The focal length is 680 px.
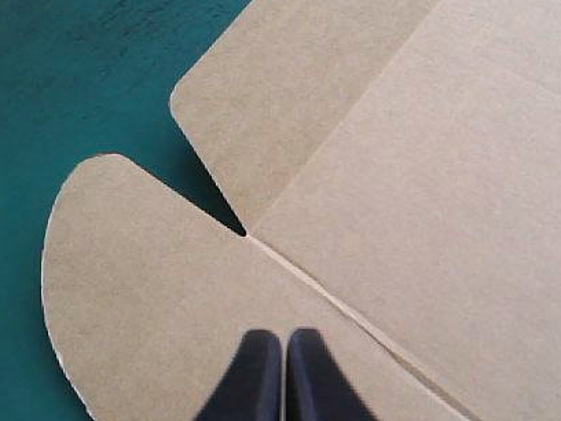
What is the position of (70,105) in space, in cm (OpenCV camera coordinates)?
(-12.6, -6.3, 40.7)

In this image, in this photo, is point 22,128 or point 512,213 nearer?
point 512,213

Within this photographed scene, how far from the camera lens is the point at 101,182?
340 mm

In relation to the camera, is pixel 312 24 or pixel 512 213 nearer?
pixel 512 213

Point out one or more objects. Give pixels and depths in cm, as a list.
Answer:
- lid (491, 205): 29.4 cm

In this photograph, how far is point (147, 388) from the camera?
0.290 metres

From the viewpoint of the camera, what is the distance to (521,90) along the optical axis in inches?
12.19

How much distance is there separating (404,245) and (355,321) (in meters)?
0.040

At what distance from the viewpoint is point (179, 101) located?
36.9 centimetres

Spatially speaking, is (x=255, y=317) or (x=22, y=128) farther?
(x=22, y=128)

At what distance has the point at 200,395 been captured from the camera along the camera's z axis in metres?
0.284

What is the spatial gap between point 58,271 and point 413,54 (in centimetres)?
20.0

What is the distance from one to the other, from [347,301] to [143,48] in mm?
236

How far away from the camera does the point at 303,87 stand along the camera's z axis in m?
0.343

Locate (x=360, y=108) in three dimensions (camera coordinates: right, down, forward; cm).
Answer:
(3.9, -4.9, 32.7)

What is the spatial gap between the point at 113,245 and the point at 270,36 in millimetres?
140

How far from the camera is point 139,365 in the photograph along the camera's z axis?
0.296 metres

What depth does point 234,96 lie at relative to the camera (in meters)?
0.357
